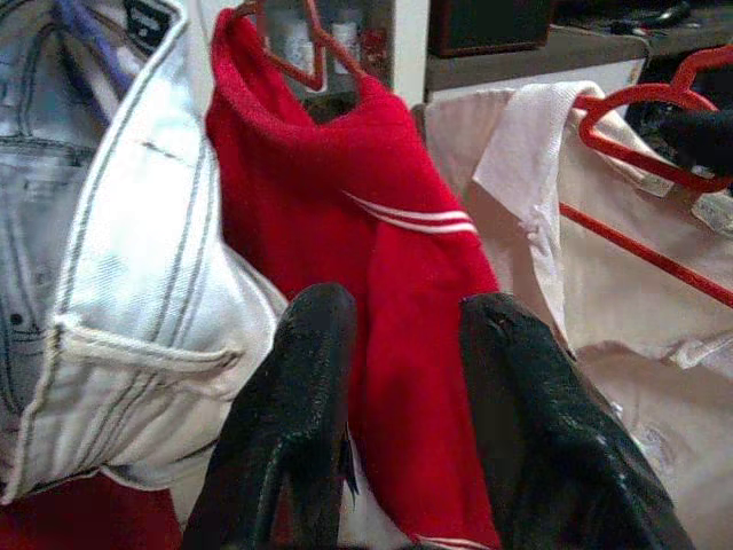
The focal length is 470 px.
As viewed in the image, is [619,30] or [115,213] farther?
[619,30]

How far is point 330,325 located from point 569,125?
28.2 centimetres

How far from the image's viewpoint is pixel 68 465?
0.528ft

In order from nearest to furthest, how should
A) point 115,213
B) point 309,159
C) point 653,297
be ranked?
point 115,213 < point 309,159 < point 653,297

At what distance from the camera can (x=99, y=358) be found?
0.123 m

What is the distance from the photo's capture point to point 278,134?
0.234m

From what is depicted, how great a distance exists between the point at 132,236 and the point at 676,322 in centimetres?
31.6

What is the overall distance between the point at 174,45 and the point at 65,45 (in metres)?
0.156

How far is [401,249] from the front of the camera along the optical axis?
0.213 metres

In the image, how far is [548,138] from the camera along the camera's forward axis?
28.6 centimetres

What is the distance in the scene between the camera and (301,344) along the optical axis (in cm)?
7.5

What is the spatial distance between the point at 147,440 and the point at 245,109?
0.565 ft

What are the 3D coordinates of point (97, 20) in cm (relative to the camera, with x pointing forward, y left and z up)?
(22.1, 13.0, 12.2)

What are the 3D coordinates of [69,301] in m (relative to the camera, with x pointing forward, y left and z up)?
(0.114, 0.074, -0.007)

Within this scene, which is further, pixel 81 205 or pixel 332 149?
pixel 332 149

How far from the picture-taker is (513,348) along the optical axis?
2.86 inches

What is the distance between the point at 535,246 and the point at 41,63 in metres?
0.317

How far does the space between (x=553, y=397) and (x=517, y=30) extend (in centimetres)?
101.9

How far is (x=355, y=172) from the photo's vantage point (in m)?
0.211

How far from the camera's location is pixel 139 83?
14.1 cm

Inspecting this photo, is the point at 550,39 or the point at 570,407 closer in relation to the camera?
the point at 570,407

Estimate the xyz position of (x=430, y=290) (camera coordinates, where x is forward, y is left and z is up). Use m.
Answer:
(0.207, -0.027, -0.007)

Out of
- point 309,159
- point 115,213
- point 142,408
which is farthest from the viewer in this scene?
point 309,159
